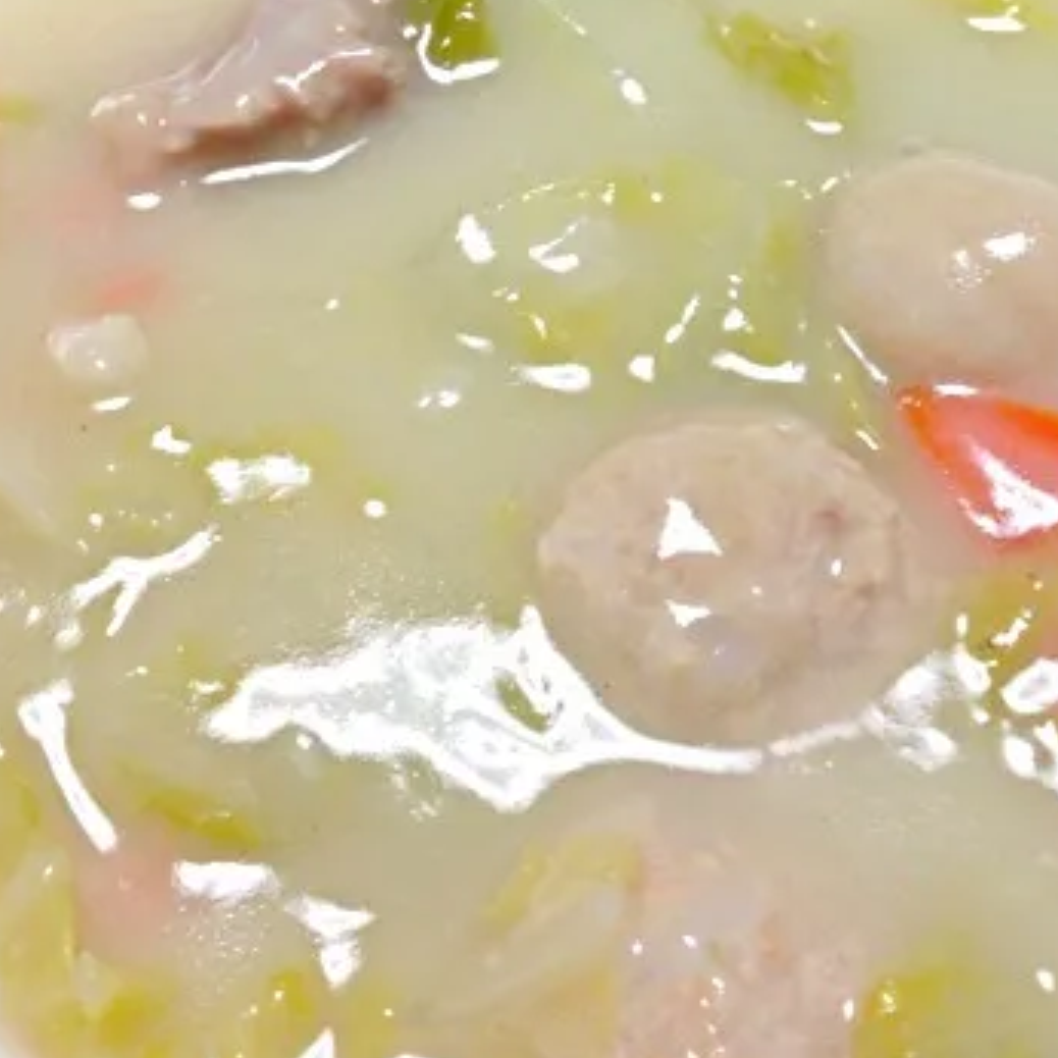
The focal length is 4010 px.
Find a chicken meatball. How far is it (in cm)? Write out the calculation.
Location: (726, 576)
Endpoints: (539, 570), (906, 585)
Apparent span = sqrt((906 - 539)**2 + (585 - 570)**2) = 367 px
True span ~ 3.1 cm
Depth = focal length * true span / apparent span = 4010 * 3.1 / 367 = 33.9 cm
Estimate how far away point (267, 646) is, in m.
0.342
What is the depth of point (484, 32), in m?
0.388
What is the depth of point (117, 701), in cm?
33.8
